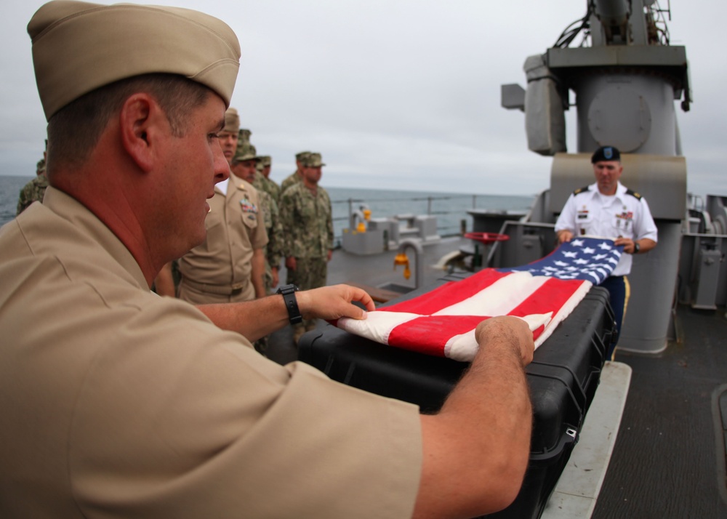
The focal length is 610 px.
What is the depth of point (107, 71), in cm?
126.5
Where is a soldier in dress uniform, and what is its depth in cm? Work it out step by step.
Position in the image: (611, 222)
Edge pixels: (599, 147), (612, 355)
Size in pixels = sqrt((612 - 599)^2 + (355 - 147)^2) = 208 px
True size ≈ 130.5 cm
Depth = focal length * true size / size in pixels = 610 * 130.5 / 208 = 382.7 cm
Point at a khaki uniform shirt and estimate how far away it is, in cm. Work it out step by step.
Position in the image: (225, 248)
Edge pixels: (205, 302), (247, 183)
Size in pixels = sqrt((247 - 205)^2 + (302 - 183)^2) = 126 px
True size ≈ 66.3 cm
Depth = focal length * true size / size in pixels = 610 * 66.3 / 126 = 321.0 cm
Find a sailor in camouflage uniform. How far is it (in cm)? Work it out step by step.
Position in the image: (307, 232)
Edge pixels: (296, 342), (309, 154)
Size in pixels = sqrt((309 - 296)^2 + (342 - 154)^2) = 188 px
True size ≈ 151.3 cm
Depth = focal length * true size / size in pixels = 610 * 151.3 / 188 = 490.9 cm
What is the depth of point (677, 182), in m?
4.186
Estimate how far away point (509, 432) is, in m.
1.275
